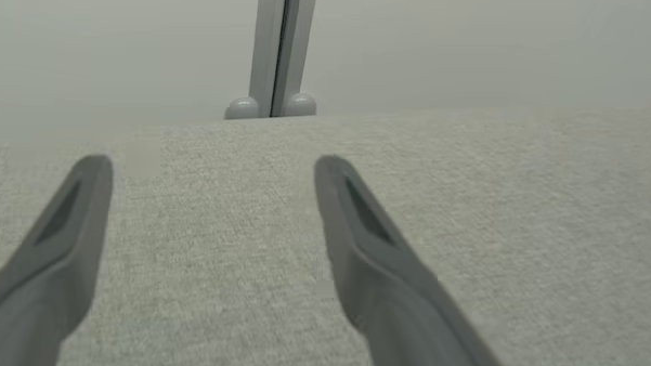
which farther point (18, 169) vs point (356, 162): point (356, 162)
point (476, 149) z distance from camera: 12 inches
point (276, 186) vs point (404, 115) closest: point (276, 186)
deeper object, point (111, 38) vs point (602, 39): point (602, 39)
